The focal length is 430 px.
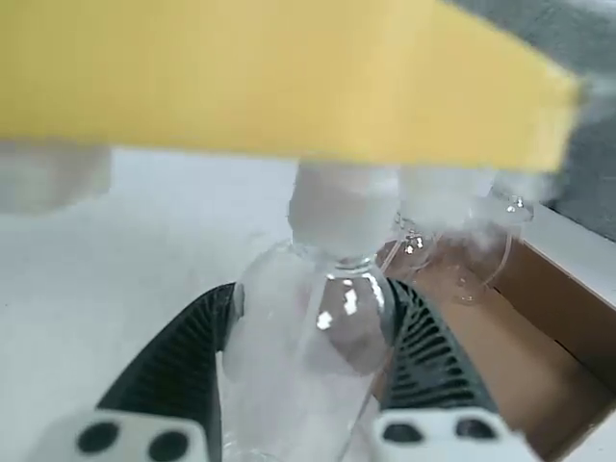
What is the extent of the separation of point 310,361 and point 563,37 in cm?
39.9

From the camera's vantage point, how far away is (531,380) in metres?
0.300

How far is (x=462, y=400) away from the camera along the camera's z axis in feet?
0.273

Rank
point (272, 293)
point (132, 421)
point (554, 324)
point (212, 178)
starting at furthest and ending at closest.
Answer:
1. point (212, 178)
2. point (554, 324)
3. point (272, 293)
4. point (132, 421)

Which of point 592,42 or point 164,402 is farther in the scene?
point 592,42

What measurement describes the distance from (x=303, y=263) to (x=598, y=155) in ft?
1.365

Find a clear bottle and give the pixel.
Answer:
(309,332)

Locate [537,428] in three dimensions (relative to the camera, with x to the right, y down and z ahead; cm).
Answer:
(13.8, 12.4, 27.2)

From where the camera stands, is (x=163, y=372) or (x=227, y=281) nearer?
(x=163, y=372)

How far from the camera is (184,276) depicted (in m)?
0.338

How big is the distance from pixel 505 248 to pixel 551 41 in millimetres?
200

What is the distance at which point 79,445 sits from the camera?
0.069 metres

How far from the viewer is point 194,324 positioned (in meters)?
0.105

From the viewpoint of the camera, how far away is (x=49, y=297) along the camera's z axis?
12.01 inches

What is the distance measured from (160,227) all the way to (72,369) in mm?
142

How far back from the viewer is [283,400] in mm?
121

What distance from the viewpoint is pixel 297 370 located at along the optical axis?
0.116m

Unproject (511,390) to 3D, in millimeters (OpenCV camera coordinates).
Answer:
(130, 107, 292)
